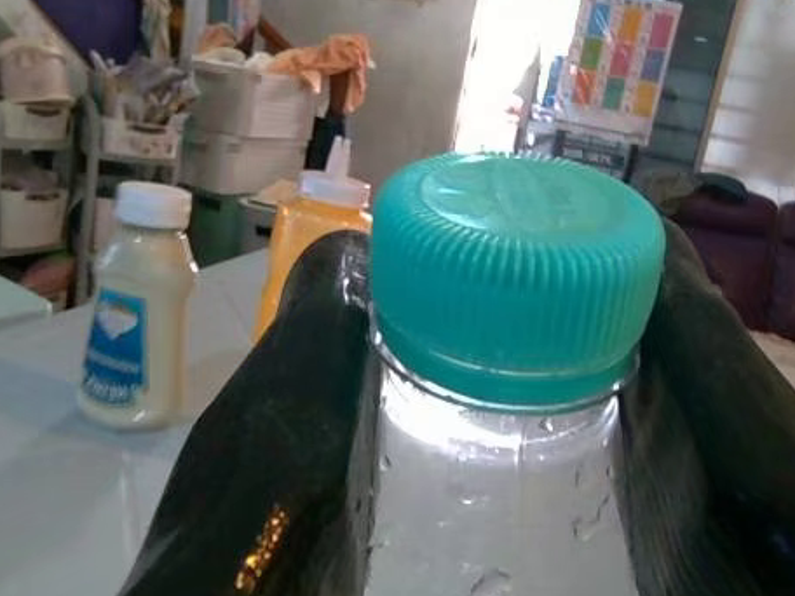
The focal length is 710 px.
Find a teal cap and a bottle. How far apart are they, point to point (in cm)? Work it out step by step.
Teal cap: pixel (516, 267), depth ≈ 6.2 cm
Bottle: pixel (133, 386), depth ≈ 38.4 cm
Offset in the image plane ≈ 18.6 cm
Depth offset = 38.4 − 6.2 = 32.2 cm
Straight-line distance = √(offset in the image plane² + depth offset²) = √(18.6² + 32.2²) = 37.2 cm
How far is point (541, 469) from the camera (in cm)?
7.6
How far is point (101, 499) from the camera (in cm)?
33.2
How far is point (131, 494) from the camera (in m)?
0.340
